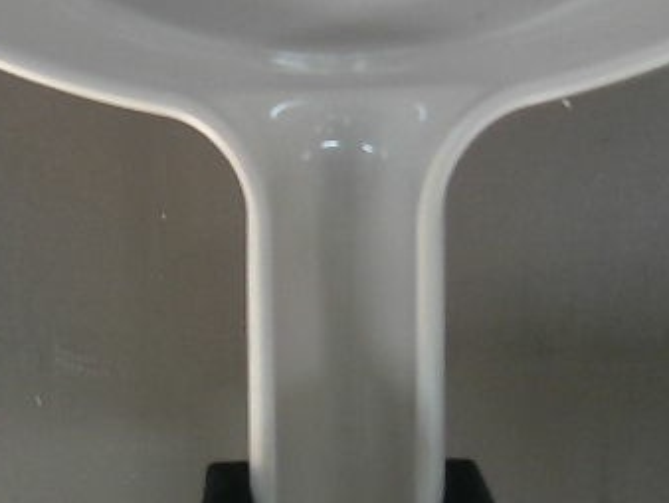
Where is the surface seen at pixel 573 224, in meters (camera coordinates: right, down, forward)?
(0.059, -0.006, 0.235)

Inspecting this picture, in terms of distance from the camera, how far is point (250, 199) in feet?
0.498

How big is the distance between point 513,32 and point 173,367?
0.379ft

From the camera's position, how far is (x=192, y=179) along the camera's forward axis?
23.1cm

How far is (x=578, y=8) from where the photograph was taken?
18.5 cm

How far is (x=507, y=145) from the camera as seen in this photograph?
23.3 cm

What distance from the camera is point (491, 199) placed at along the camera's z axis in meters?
0.234

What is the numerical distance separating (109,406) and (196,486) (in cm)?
3.1

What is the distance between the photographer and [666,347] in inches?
9.35

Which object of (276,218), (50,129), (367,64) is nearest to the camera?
(276,218)

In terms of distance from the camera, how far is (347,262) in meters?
0.152

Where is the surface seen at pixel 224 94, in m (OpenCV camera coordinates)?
(-0.018, -0.026, 0.153)

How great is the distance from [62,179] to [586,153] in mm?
130

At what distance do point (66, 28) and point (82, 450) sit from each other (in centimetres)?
11.4

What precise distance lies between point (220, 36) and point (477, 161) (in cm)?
7.5

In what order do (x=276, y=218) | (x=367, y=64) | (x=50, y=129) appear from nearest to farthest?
(x=276, y=218) → (x=367, y=64) → (x=50, y=129)

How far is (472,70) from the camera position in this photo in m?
0.163

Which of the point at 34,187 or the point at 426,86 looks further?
the point at 34,187

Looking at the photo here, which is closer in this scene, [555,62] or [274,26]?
[555,62]

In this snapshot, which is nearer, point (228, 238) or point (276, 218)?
point (276, 218)

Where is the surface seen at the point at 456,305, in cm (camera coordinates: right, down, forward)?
(3.1, 1.4, 23.5)

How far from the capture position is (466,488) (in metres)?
0.146
